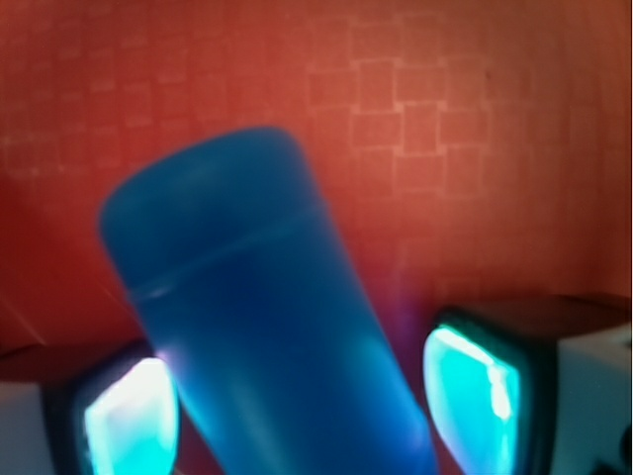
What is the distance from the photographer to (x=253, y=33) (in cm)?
7.9

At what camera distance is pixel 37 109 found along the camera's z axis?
82 mm

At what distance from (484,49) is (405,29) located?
0.069 feet

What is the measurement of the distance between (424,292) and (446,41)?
0.064 m

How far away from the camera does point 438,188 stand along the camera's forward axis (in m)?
0.083

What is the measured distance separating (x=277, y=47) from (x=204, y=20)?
20 millimetres

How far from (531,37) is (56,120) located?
127mm

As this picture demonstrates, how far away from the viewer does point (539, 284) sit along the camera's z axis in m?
0.086

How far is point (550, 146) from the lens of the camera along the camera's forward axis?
0.081 meters

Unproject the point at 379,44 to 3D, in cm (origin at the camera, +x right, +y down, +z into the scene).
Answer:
(1.9, -4.9, 7.8)

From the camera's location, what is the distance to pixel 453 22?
7.7 cm

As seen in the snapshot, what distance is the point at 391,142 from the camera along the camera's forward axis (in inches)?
3.22

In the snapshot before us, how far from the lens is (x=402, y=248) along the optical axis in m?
0.085

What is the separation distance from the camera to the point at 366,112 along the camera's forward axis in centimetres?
8.1

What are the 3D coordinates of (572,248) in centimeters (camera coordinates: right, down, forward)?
(7.5, 0.2, 8.4)

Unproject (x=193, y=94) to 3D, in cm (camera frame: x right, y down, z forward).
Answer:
(-2.7, -3.7, 8.1)

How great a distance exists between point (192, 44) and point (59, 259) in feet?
0.223

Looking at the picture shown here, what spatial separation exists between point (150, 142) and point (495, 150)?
0.089 meters
